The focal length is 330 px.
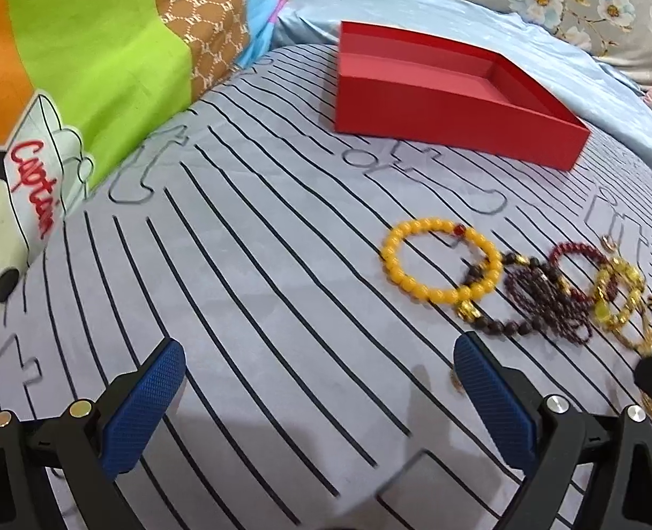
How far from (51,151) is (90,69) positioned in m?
0.077

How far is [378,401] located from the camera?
4.96 inches

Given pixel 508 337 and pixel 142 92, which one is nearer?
pixel 508 337

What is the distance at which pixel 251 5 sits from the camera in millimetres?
323

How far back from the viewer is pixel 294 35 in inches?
16.39

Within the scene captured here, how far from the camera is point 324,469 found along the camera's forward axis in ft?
0.355

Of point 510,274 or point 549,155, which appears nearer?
point 510,274

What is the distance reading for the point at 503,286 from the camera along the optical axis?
167 millimetres

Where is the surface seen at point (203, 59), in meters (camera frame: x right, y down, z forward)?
(-0.122, -0.202, 0.265)

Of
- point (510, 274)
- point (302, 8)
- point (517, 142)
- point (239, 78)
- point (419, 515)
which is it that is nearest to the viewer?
point (419, 515)

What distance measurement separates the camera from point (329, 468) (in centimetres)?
10.9

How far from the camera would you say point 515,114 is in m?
0.214

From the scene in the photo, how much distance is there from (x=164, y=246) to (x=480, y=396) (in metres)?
0.163

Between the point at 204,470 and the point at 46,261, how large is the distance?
5.95 inches

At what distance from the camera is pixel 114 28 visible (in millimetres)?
181

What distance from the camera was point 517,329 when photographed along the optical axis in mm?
144

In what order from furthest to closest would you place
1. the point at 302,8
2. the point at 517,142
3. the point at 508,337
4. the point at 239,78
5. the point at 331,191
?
1. the point at 302,8
2. the point at 239,78
3. the point at 517,142
4. the point at 331,191
5. the point at 508,337

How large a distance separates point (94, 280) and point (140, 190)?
0.072m

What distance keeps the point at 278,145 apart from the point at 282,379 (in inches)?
6.49

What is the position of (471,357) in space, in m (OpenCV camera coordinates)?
(0.051, 0.033, 0.104)

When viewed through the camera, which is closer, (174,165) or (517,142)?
(174,165)

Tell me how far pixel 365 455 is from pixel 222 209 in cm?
14.8

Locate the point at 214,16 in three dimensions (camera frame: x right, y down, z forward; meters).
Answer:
(-0.115, -0.256, 0.256)
